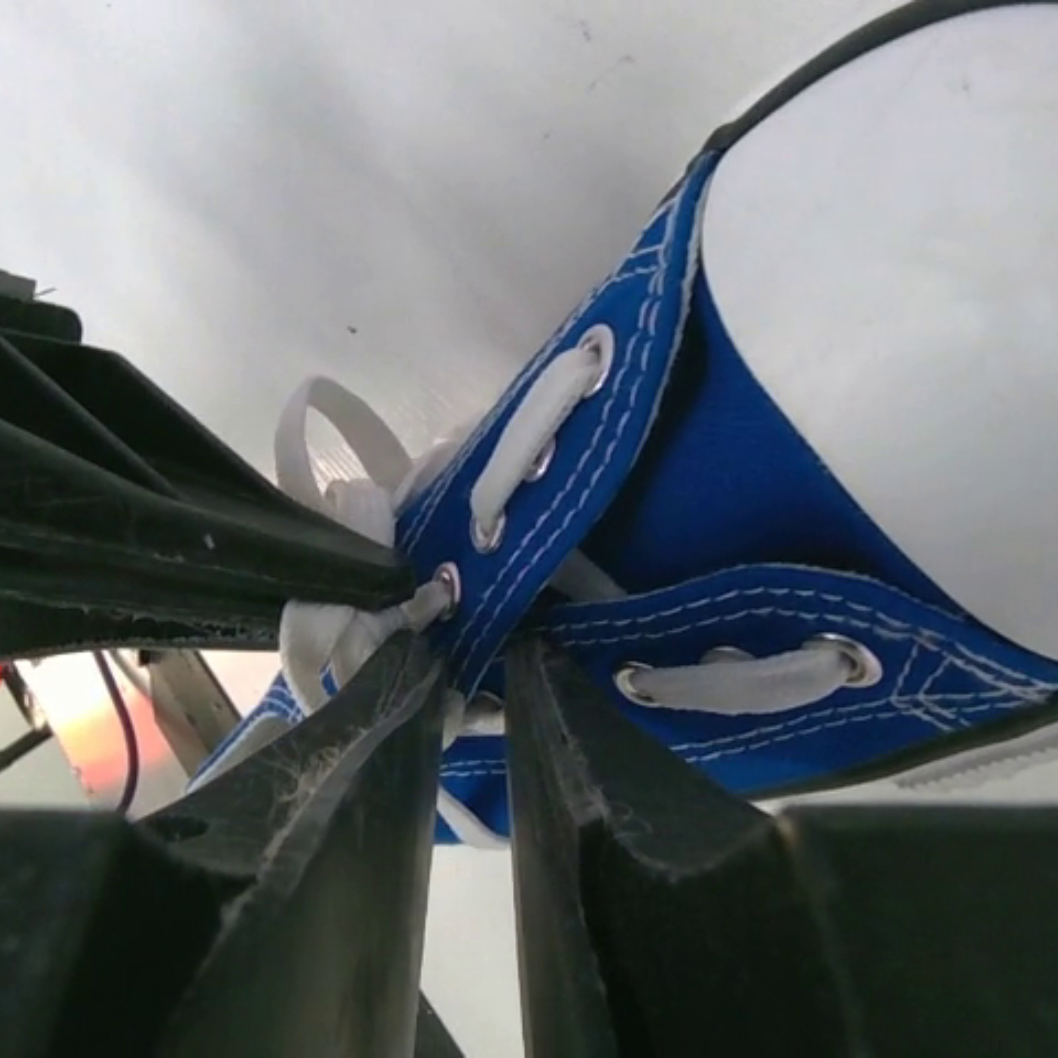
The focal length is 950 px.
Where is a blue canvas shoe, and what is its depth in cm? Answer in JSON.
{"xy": [953, 446], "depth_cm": 9.9}
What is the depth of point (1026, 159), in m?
0.09
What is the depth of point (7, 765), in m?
1.55
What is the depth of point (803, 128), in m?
0.10
